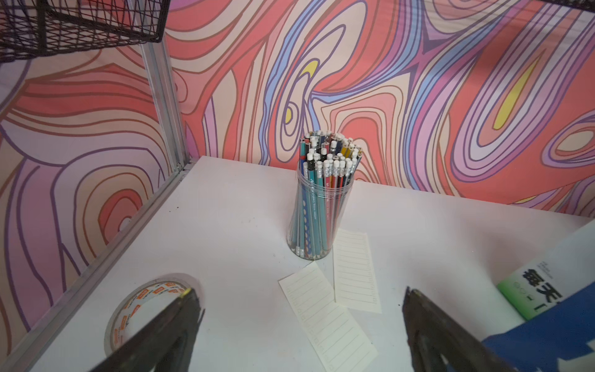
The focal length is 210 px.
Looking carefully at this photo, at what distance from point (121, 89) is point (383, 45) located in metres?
0.479

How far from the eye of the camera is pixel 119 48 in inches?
13.25

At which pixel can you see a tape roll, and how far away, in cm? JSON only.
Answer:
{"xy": [150, 308], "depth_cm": 25.6}

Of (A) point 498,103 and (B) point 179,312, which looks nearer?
(B) point 179,312

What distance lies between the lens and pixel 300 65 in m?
0.427

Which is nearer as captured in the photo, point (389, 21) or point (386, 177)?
point (389, 21)

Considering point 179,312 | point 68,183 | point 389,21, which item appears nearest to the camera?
point 179,312

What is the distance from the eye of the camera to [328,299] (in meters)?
0.311

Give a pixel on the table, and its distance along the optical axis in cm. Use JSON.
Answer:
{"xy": [225, 232], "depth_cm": 37.5}

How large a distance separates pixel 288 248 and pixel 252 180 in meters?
0.193

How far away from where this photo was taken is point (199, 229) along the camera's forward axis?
372mm

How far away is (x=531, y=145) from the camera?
0.497 m

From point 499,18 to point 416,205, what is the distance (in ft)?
1.198

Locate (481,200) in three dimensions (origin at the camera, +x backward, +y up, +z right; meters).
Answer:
(-0.586, -0.047, 0.516)

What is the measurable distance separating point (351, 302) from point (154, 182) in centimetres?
46.0

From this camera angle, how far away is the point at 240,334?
0.263 m

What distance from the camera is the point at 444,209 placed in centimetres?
51.2

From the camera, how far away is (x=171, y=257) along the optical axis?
12.84 inches

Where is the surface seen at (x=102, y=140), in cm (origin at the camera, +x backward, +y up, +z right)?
(-32.8, 6.2, -31.1)
